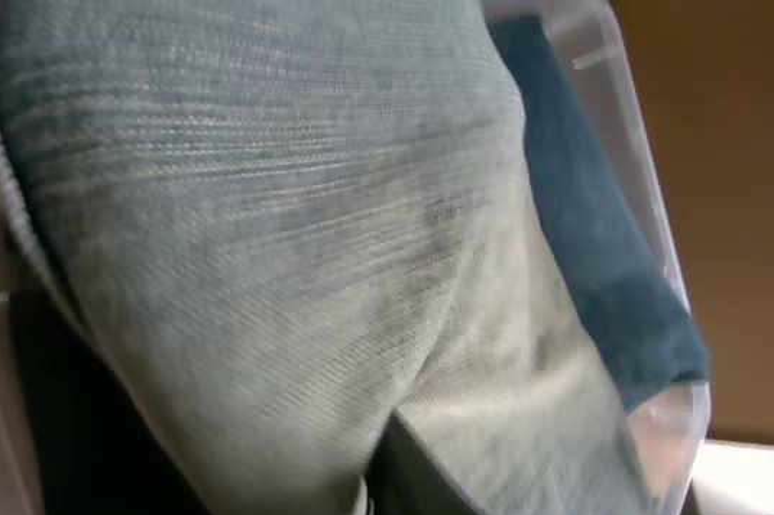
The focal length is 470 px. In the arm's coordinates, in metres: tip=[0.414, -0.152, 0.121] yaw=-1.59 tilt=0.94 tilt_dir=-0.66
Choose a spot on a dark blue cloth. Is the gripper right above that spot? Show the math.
Dark blue cloth: pixel (638, 324)
Spot straight below the gripper: (239, 417)
Error right in the picture: about 0.214 m
Error up in the picture: about 0.038 m
Picture right, in the arm's axes = (cos(yaw), sin(yaw)) = (cos(-1.59), sin(-1.59)) = (-0.019, -1.000)
Picture up, in the arm's axes = (-sin(yaw), cos(yaw)) = (1.000, -0.019)
Move = error right * picture right + error up * picture up = 0.214 * (-0.019, -1.000) + 0.038 * (1.000, -0.019) = (0.034, -0.215) m
New position = tip + move = (0.414, -0.152) + (0.034, -0.215) = (0.448, -0.367) m
Length of the move = sqrt(0.034^2 + (-0.215)^2) = 0.218 m
Lined up (within 0.02 m)? 0.218 >= 0.02, so no
